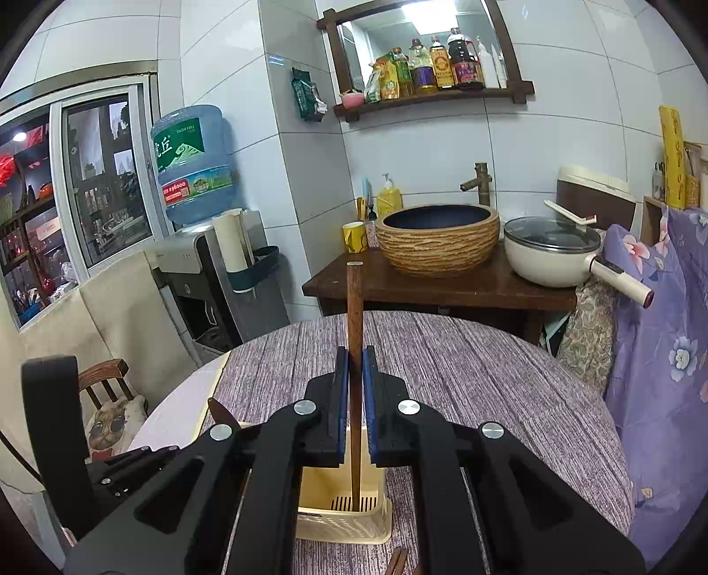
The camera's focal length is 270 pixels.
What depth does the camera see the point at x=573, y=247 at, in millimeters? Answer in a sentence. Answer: Along the camera's viewing axis, the point at x=573, y=247 is 451 mm out.
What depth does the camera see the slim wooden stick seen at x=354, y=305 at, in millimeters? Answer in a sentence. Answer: Along the camera's viewing axis, the slim wooden stick seen at x=354, y=305 is 110 mm out.
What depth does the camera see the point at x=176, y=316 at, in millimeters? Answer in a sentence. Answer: Along the camera's viewing axis, the point at x=176, y=316 is 900 mm out.
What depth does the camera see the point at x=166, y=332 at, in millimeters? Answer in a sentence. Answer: Along the camera's viewing axis, the point at x=166, y=332 is 853 mm out.
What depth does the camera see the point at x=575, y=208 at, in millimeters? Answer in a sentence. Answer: Along the camera's viewing axis, the point at x=575, y=208 is 574 mm out.
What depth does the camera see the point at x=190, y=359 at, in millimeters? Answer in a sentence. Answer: Along the camera's viewing axis, the point at x=190, y=359 is 952 mm out.
